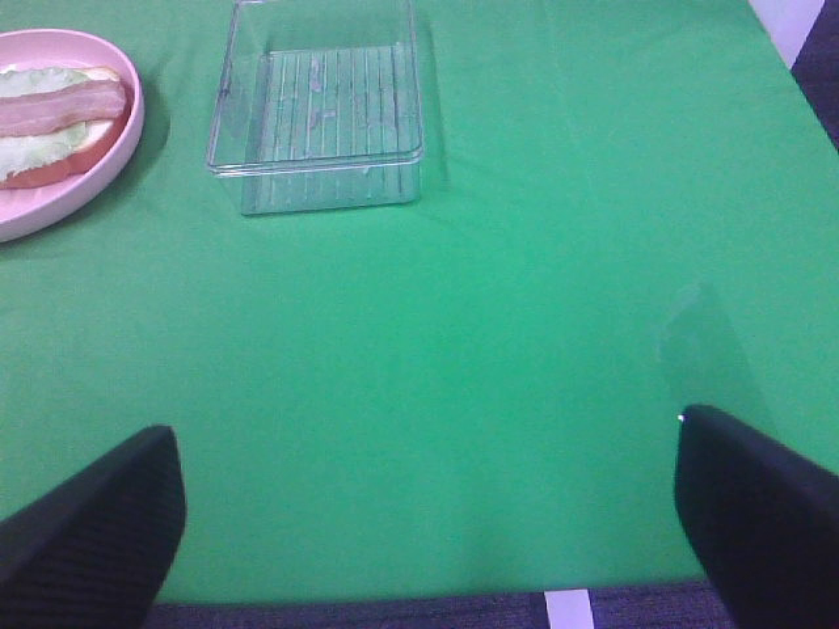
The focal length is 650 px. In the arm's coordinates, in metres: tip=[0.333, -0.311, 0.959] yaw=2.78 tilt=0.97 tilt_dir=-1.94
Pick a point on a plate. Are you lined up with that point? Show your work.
Plate: pixel (28, 210)
Where the gripper would land if lowered straight down: below the picture
Offset right in the picture ≈ -0.232 m
Offset up in the picture ≈ 0.231 m
Picture right, in the arm's axes = (cos(yaw), sin(yaw)) = (cos(2.78), sin(2.78)) = (-0.935, 0.354)
Picture up, in the arm's axes = (-sin(yaw), cos(yaw)) = (-0.354, -0.935)
Move = offset right × picture right + offset up × picture up = -0.232 × (-0.935, 0.354) + 0.231 × (-0.354, -0.935) = (0.135, -0.298) m
New position = tip + move = (0.333, -0.311) + (0.135, -0.298) = (0.468, -0.609) m
Length of the move = √(0.135² + (-0.298)²) = 0.327 m
Lined up (within 0.02 m)? 0.327 ≥ 0.02, so no
